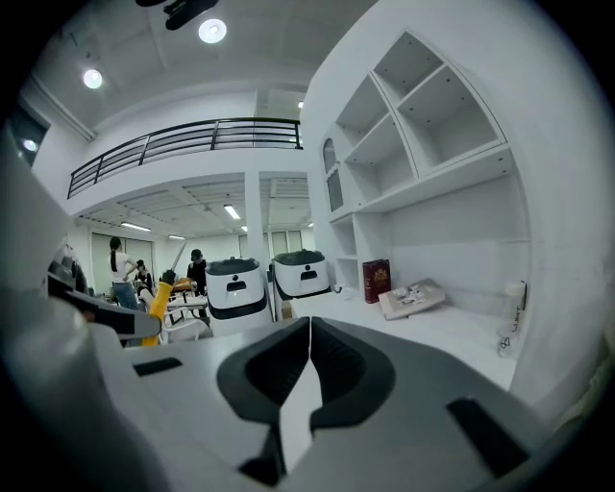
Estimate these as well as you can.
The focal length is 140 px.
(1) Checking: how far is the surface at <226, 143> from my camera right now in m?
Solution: Approximately 2.24 metres.
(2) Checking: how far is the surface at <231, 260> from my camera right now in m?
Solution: Approximately 1.27 metres.
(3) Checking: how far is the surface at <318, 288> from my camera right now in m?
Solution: Approximately 1.48 metres.
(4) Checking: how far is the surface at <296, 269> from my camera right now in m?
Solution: Approximately 1.41 metres.
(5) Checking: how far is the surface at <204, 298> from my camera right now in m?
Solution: Approximately 2.16 metres.
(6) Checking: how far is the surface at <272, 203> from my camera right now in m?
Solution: Approximately 4.08 metres.
